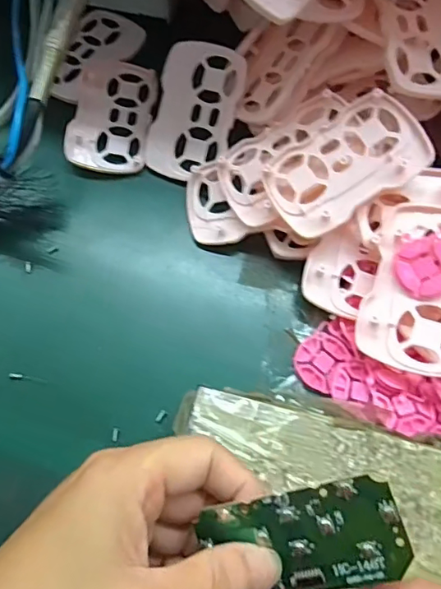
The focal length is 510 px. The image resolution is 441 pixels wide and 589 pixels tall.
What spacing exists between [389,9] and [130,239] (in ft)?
0.672

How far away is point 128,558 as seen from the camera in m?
0.173

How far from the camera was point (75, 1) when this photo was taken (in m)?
0.298

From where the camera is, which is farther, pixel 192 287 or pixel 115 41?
pixel 115 41

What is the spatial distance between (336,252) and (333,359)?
61 millimetres

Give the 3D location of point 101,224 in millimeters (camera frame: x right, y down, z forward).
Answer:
(-77, -45, 327)

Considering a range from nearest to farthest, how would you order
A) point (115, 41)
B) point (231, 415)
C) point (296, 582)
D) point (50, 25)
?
point (296, 582) → point (231, 415) → point (50, 25) → point (115, 41)

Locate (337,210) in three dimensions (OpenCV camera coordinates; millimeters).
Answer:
(66, -48, 290)

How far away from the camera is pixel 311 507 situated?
0.191m

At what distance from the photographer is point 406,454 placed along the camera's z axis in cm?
26.2

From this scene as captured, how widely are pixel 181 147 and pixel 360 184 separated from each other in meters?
0.119

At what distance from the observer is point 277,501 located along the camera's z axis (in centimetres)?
19.4

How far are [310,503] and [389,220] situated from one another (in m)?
0.164

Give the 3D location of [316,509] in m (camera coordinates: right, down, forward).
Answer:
(0.034, 0.076, 0.191)

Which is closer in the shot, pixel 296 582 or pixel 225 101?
pixel 296 582

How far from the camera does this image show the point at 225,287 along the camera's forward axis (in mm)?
314

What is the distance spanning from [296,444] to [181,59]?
0.243 m

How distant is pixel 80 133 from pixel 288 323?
0.187 meters

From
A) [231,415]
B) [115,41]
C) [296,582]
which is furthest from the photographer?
[115,41]

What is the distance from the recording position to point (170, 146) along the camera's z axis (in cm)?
33.5

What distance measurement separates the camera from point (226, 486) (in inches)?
7.96

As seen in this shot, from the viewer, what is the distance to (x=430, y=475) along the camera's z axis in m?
0.259

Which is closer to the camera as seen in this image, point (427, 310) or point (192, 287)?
point (427, 310)
